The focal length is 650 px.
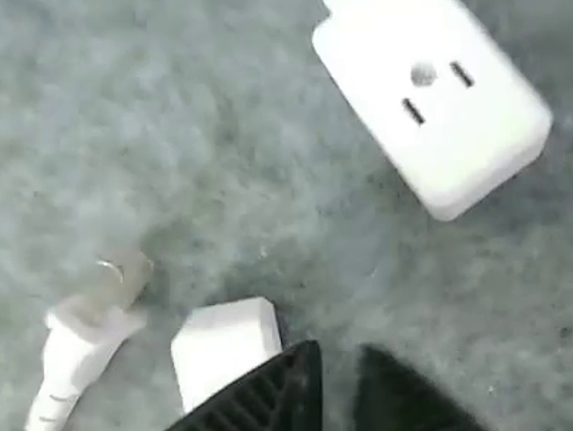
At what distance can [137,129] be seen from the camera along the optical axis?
16.8 cm

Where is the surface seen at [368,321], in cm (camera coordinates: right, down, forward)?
(2.1, 2.7, 16.4)

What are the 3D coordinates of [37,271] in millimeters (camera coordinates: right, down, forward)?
(-64, 15, 173)

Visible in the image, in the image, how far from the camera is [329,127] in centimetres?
16.3

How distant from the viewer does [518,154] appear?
13.2 cm

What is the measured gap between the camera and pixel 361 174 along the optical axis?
0.162 metres

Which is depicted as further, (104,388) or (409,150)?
(104,388)

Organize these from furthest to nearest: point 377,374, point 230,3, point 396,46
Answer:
point 230,3
point 396,46
point 377,374

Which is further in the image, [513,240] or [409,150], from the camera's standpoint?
[513,240]

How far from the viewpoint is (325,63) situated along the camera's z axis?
0.145m

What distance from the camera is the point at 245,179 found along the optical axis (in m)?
0.166

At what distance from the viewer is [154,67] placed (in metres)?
0.167

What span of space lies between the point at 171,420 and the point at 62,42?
100 millimetres

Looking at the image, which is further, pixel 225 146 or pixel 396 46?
pixel 225 146

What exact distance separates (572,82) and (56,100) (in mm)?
128

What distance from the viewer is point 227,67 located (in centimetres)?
16.5

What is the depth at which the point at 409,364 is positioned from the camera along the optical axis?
0.538ft

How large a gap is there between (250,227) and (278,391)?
6.0 cm

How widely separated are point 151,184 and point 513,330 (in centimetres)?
9.9

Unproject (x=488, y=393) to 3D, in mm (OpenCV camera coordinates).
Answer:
(52, 46, 162)

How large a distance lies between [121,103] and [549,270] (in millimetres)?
115

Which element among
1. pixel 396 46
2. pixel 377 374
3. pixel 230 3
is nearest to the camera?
pixel 377 374

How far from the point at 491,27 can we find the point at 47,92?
111mm
